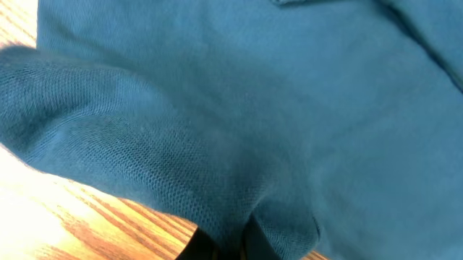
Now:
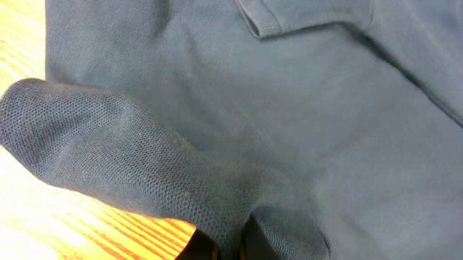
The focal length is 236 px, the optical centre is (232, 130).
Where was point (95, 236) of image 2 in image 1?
[97, 205]
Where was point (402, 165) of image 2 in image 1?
[416, 150]
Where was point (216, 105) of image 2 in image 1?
[228, 76]
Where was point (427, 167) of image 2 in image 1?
[441, 154]
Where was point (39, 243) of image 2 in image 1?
[41, 209]
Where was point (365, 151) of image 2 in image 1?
[379, 133]
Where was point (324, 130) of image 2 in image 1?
[338, 109]
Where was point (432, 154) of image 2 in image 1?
[447, 141]
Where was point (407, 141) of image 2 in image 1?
[423, 126]
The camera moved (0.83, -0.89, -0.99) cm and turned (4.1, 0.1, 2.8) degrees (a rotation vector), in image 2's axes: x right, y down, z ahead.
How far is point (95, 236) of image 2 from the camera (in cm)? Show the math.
Same point in image 1: (97, 205)
Lens distortion: small
Corrected for the turn = (97, 205) rotated by (-4.1, -0.1, -2.8) degrees = (97, 231)
Parallax in y = 231 - 236 = -5 px, too small to triangulate
Estimated depth ~ 19.7 cm
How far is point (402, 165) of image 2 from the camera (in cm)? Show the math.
Same point in image 1: (416, 150)
Lens distortion: small
Corrected for the turn = (416, 150) rotated by (-4.1, -0.1, -2.8) degrees = (418, 158)
Parallax in x = 418 - 402 = 16 px
Pixels from centre = 418 - 232 = 186 px
Depth = (focal length * move right - pixels from centre * move ahead) / parallax = (236 * 0.83 - 186 * (-0.99)) / 16 = (195.88 - (-184.14)) / 16 = 380.02 / 16 = 23.8 cm
